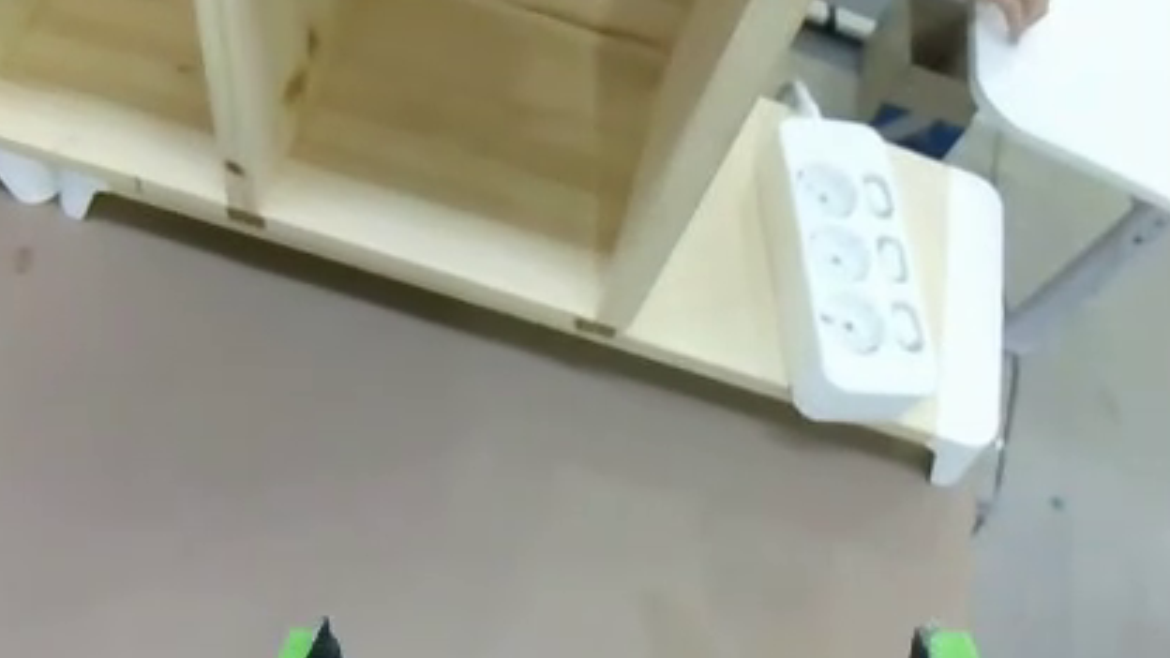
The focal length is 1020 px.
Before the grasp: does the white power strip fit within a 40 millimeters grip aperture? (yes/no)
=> no
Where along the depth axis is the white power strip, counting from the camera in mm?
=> 539 millimeters
